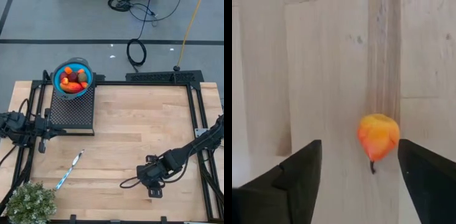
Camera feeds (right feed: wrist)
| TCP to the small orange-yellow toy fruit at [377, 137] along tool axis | 3 centimetres |
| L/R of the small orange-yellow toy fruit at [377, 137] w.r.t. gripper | right |
